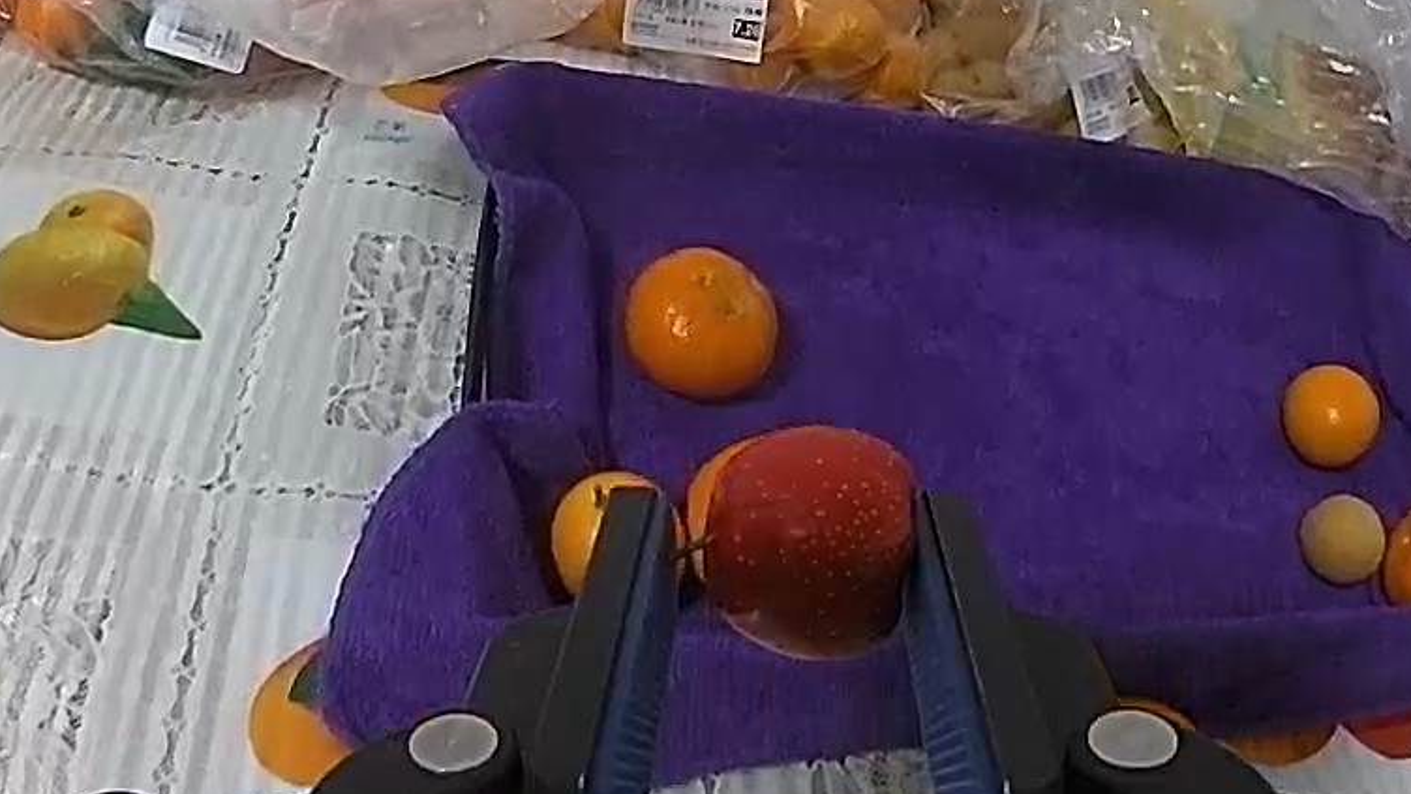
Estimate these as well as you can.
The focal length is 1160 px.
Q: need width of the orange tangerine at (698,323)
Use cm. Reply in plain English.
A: Around 4.2 centimeters, I'd say.
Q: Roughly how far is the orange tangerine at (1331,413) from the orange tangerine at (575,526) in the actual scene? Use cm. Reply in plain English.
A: Close to 24.6 centimeters.
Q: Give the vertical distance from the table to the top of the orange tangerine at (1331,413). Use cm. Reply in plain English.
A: Its top is 3.1 centimeters up.
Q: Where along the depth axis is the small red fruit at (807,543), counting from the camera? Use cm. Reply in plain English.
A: Somewhere near 11.0 centimeters.
